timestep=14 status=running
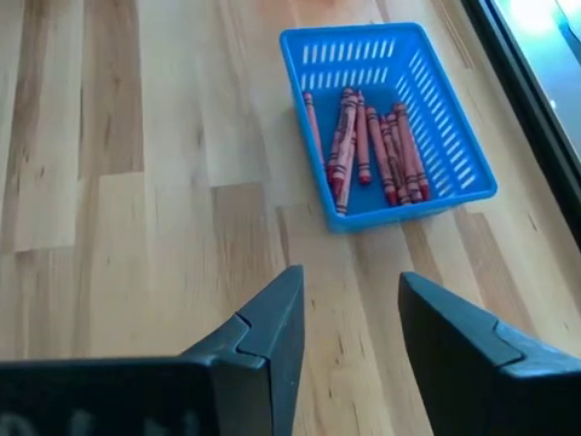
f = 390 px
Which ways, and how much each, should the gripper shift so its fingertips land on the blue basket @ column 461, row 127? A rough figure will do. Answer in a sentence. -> To bring the fingertips to the blue basket @ column 461, row 127, the gripper must move 0.08 metres to the right, 0.02 metres up and 0.18 metres forward.
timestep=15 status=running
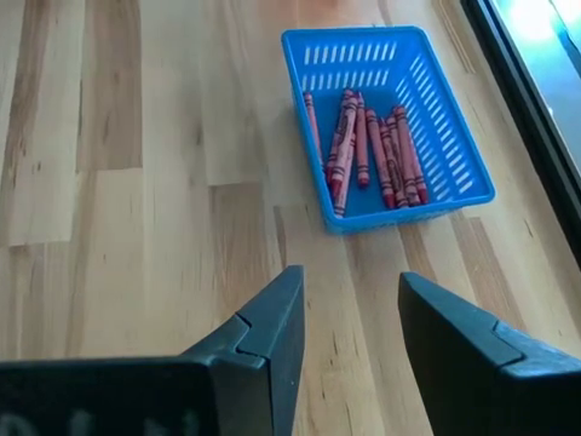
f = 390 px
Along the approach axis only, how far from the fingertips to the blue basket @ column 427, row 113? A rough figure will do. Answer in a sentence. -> In the pointing direction, the distance still to close between the jaws and the blue basket @ column 427, row 113 is 0.22 metres.
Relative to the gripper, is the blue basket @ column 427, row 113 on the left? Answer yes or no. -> no
